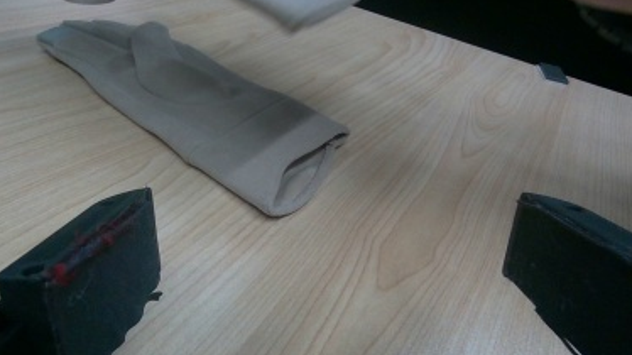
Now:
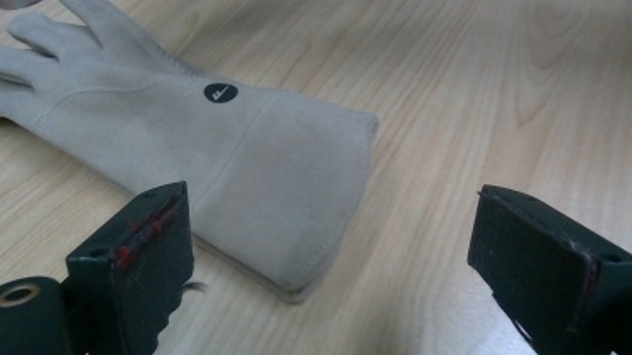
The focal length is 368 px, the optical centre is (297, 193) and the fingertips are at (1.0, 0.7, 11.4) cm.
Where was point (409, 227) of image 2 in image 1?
[371, 195]
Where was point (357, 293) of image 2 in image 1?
[322, 225]
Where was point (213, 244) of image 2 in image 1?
[205, 171]
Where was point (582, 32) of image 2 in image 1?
[514, 118]
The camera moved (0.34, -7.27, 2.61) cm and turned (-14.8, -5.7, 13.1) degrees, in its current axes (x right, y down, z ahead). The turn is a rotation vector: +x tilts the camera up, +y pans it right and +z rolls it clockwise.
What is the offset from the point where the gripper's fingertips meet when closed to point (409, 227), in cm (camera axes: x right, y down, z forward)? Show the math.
Same point in image 1: (371, 195)
Lens distortion: small
Corrected for the turn = (371, 195) rotated by (14.8, 5.7, -13.1) degrees = (401, 75)
Parallax in y = 75 - 227 = -152 px
Pixels from centre = 75 - 193 = -118 px
Depth = (focal length * move down - pixels from centre * move ahead) / parallax = (368 * (-7.27) - (-118) * 2.61) / (-152) = (-2675.36 - (-307.98)) / (-152) = -2367.38 / (-152) = 15.6 cm
Right of the camera = (x - centre x) * depth / focal length = (409 - 297) * 15.6 / 368 = 4.7 cm
Down from the camera = (y - centre y) * depth / focal length = (227 - 193) * 15.6 / 368 = 1.4 cm
From the fingertips = (right, down, depth) - fingertips = (4.7, 1.4, 15.6) - (1.0, 0.7, 11.4) = (3.7, 0.7, 4.2) cm
Between the fingers? no
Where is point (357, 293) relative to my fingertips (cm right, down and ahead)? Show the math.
Same point in image 1: (322, 225)
Lens distortion: small
Corrected for the turn = (322, 225) rotated by (14.8, 5.7, -13.1) degrees = (355, 119)
Parallax in y = 119 - 293 = -174 px
Pixels from centre = 119 - 193 = -74 px
Depth = (focal length * move down - pixels from centre * move ahead) / parallax = (368 * (-7.27) - (-74) * 2.61) / (-174) = (-2675.36 - (-193.14)) / (-174) = -2482.22 / (-174) = 14.3 cm
Right of the camera = (x - centre x) * depth / focal length = (357 - 297) * 14.3 / 368 = 2.3 cm
Down from the camera = (y - centre y) * depth / focal length = (293 - 193) * 14.3 / 368 = 3.9 cm
From the fingertips = (right, down, depth) - fingertips = (2.3, 3.9, 14.3) - (1.0, 0.7, 11.4) = (1.3, 3.2, 2.9) cm
Between the fingers? no
